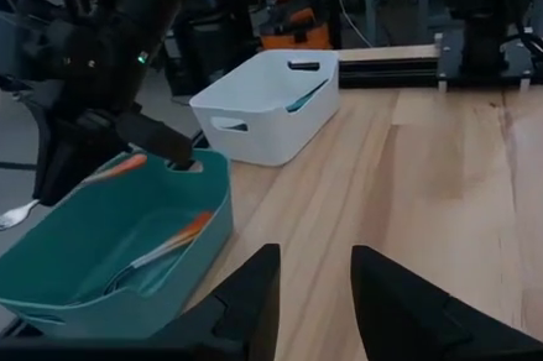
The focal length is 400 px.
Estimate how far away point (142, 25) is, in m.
0.297
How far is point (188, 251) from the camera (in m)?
0.328
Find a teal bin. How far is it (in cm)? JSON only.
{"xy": [128, 212], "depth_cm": 43.7}
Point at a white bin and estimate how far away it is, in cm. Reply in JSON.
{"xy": [256, 126], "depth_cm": 46.9}
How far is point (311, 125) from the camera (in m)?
0.529
